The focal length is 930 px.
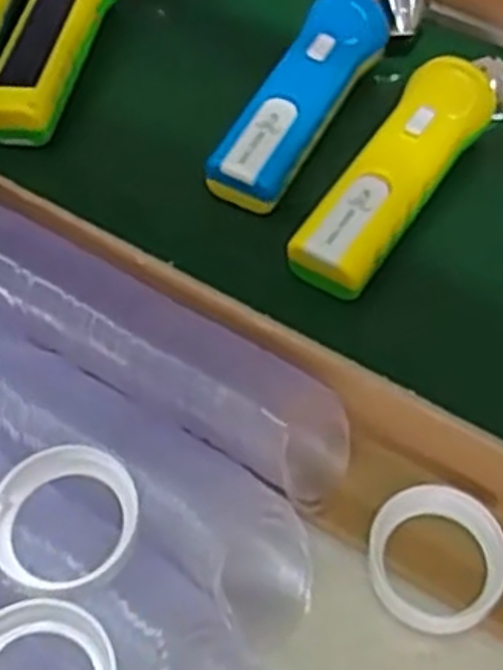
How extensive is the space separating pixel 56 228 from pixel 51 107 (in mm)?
123

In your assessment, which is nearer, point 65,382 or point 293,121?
point 65,382

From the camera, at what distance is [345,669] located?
1.248 feet

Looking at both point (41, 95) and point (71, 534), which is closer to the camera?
point (71, 534)

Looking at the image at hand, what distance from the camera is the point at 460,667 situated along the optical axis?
0.368 m

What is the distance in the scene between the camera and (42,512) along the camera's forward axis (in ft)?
1.252

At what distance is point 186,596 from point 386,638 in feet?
0.264

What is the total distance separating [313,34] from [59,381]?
26.4 centimetres

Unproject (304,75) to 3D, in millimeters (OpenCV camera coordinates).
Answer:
(31, -153, 528)

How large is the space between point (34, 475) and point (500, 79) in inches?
14.65

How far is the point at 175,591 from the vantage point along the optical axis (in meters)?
0.370

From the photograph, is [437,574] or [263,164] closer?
[437,574]

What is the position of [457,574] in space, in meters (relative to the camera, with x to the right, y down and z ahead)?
(0.083, 0.094, 0.383)

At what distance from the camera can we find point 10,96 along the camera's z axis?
0.524 metres

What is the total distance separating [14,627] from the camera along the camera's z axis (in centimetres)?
34.4

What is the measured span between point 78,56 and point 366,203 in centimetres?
21.4

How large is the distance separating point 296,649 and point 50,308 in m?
0.177

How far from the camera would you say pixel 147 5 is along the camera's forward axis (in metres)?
0.650

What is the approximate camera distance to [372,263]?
1.523ft

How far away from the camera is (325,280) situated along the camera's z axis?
46.7cm

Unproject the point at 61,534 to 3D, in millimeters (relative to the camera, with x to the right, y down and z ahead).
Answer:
(-73, 75, 378)
